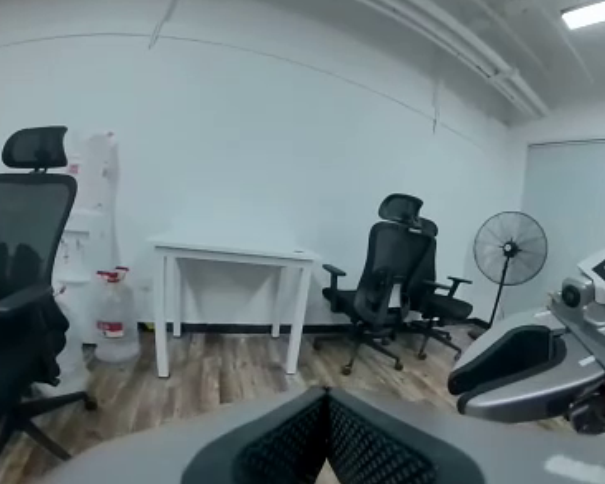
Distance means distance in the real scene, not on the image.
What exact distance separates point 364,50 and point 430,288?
1.949 meters

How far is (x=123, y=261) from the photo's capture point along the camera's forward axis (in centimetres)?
145.6

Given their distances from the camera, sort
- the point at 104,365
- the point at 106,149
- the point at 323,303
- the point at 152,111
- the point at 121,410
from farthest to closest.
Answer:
the point at 323,303 > the point at 152,111 > the point at 106,149 > the point at 104,365 > the point at 121,410

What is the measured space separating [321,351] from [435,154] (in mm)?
1923

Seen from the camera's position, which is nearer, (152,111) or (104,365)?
(104,365)

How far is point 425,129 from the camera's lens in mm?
1974

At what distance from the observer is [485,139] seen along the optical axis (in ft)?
7.223

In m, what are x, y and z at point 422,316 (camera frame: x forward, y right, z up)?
(1.959, 1.039, -0.633)

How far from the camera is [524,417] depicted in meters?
0.100

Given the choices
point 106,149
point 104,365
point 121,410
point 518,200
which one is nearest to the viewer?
point 121,410

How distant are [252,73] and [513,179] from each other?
9.134 feet

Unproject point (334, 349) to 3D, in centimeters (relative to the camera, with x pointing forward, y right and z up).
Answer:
(168.9, 22.9, -77.6)

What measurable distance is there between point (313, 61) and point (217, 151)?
95.3 cm

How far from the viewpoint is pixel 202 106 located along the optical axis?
4.898 ft

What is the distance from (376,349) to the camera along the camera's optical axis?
1652 mm

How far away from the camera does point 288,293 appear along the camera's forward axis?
1.780m

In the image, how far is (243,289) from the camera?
1.711 meters

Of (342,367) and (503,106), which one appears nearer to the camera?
(342,367)

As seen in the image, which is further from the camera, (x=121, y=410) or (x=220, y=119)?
(x=220, y=119)

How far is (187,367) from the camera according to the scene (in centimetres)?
125.7

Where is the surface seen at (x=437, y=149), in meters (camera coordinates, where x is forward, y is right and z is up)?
(2.029, 1.187, 0.858)

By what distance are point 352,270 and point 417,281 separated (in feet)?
1.654

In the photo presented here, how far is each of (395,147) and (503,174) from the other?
1564mm
